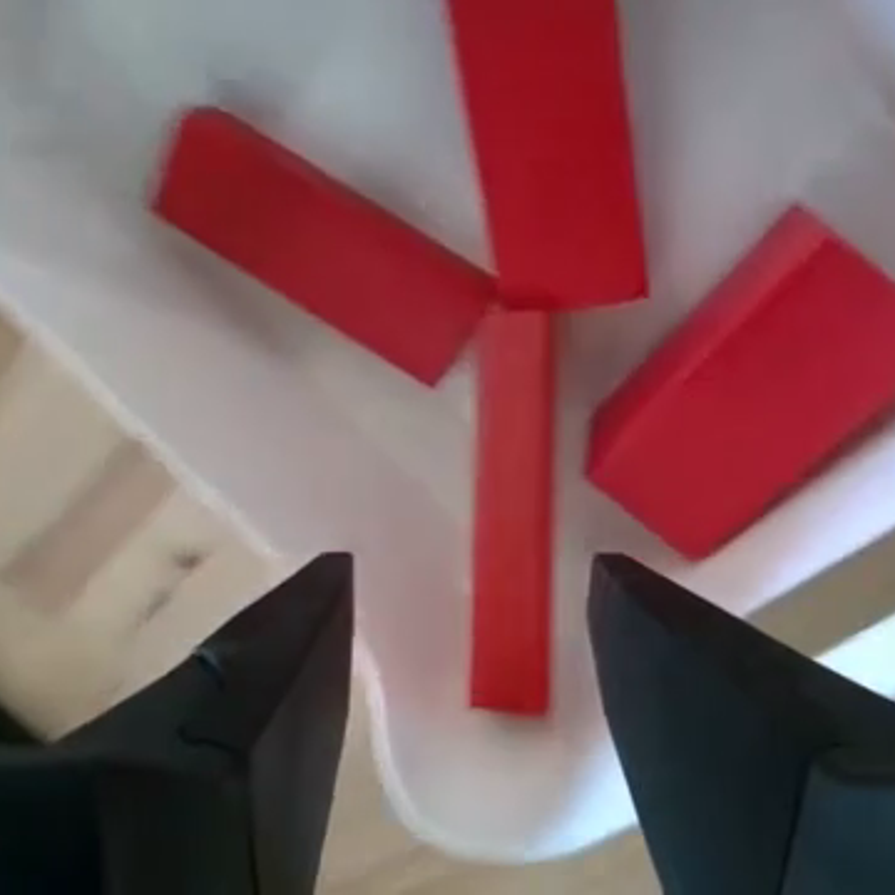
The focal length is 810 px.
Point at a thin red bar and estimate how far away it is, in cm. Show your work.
Location: (510, 508)
Endpoints: (508, 712), (516, 311)
Apparent size = sqrt((516 - 508)^2 + (712 - 311)^2) = 401 px
Actual size: about 7.6 cm
Distance = focal length * actual size / apparent size = 810 * 7.6 / 401 = 15.4 cm
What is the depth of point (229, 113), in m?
0.177
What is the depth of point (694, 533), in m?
0.156
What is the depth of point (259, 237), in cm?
17.3
